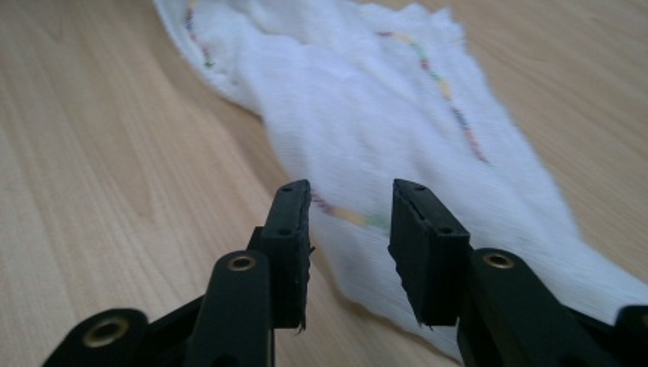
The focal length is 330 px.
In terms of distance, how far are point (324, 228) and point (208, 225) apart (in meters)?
0.053

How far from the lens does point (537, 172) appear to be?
15.8 centimetres

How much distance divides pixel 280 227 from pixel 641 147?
0.202 metres

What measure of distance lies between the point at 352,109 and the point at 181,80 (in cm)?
10.1

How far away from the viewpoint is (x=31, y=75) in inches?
7.29

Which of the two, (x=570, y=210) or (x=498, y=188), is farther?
(x=570, y=210)

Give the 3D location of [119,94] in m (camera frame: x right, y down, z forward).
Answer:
(-0.111, -0.049, 0.180)

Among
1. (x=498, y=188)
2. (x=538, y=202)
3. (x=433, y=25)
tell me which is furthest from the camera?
(x=433, y=25)

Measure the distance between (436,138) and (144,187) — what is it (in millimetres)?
135

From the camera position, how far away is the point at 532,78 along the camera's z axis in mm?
194

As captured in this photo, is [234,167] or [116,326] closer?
[116,326]

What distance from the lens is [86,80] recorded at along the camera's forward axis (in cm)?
18.4

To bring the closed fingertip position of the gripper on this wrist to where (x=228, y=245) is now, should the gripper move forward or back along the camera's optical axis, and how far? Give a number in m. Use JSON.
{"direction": "forward", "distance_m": 0.029}

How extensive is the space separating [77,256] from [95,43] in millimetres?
135

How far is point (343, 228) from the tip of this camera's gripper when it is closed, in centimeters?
2.2

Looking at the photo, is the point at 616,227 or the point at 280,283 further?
the point at 616,227

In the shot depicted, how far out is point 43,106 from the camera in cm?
17.5

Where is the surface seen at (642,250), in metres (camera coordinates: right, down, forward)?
(0.140, 0.029, 0.145)

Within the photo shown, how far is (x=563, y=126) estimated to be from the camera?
17.7cm

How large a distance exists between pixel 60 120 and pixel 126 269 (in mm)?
95

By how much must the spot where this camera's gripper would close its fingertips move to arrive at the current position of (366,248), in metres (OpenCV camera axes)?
(0.007, 0.018, 0.013)

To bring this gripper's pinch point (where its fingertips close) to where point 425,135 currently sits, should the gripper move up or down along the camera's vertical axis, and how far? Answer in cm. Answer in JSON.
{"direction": "up", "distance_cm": 2.7}

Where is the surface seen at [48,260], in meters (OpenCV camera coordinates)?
(-0.114, 0.032, 0.136)

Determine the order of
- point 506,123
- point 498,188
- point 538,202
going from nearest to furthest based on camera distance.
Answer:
1. point 498,188
2. point 538,202
3. point 506,123

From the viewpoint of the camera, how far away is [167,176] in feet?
0.514

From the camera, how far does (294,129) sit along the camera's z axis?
147mm

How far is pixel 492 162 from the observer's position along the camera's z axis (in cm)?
16.0
